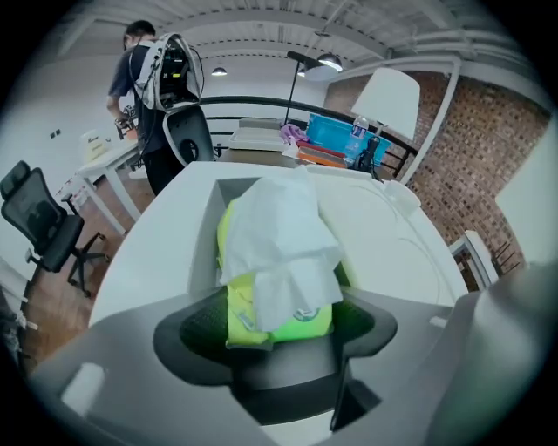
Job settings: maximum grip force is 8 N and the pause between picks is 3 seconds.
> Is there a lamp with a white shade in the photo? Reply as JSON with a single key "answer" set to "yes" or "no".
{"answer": "yes"}
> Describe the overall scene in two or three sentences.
A wide-angle view shows a room with white tables, office chairs and a brick wall, with a gripper in the foreground. In front of the gripper, a crumpled white sheet lies over a bright yellow-green packet. In the background, a person wearing a bulky backpack stands at a white table.
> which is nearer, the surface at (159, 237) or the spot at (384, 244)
The spot at (384, 244)
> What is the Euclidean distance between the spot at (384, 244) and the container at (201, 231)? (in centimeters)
18.7 cm
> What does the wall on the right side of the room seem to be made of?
It seems to be made of brick.
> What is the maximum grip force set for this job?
8 N
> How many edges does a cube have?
12 edges
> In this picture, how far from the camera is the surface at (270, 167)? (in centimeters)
35.2 cm
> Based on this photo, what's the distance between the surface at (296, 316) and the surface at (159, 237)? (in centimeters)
21.7 cm
